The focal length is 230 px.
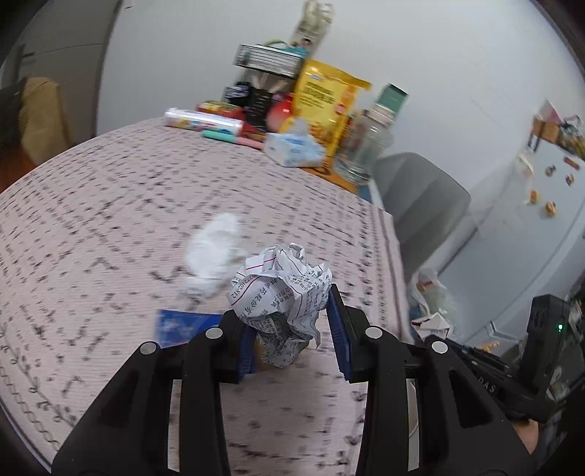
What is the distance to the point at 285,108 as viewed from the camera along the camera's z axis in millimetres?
628

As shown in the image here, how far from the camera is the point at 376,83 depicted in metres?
0.730

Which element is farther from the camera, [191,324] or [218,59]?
[218,59]

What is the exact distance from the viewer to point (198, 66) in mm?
815

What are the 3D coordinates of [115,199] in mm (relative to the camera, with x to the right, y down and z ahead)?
(-237, -47, 231)

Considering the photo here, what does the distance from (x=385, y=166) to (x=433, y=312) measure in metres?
0.694

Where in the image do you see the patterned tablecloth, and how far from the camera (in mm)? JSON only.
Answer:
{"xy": [110, 205], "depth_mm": 221}

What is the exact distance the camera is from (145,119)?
1.015 meters

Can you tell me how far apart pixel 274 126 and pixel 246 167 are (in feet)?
1.056

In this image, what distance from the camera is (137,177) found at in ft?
0.930

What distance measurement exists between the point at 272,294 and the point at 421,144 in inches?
40.04

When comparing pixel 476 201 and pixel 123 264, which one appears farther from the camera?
pixel 476 201

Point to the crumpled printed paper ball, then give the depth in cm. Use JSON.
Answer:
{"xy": [283, 293], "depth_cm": 9.0}

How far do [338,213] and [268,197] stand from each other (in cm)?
13.9

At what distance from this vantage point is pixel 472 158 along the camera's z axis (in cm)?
76.2

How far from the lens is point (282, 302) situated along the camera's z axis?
0.089m

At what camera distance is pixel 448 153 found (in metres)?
0.795

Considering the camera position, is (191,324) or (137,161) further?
(137,161)

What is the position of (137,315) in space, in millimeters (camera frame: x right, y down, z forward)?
(-133, 69, 152)
